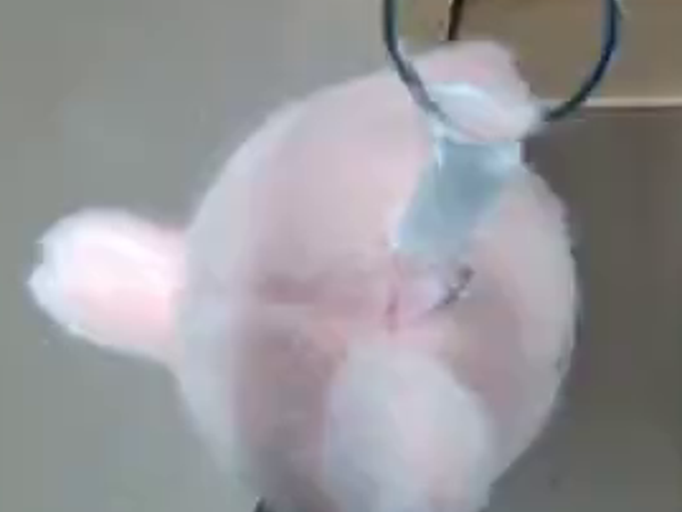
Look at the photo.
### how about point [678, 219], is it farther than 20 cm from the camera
Yes

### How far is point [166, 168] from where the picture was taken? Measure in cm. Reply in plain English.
About 43.4 cm from the camera.

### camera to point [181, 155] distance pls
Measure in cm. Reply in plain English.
Depth: 43.3 cm.

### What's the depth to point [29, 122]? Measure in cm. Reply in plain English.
The camera is 43.9 cm from point [29, 122].

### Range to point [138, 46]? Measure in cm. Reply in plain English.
Its depth is about 43.5 cm.

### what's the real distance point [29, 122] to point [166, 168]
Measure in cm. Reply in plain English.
Roughly 6.3 cm.

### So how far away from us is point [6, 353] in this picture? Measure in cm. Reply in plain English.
Estimated at 43.7 cm.

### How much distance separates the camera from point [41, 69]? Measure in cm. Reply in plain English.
43.9 cm or so.

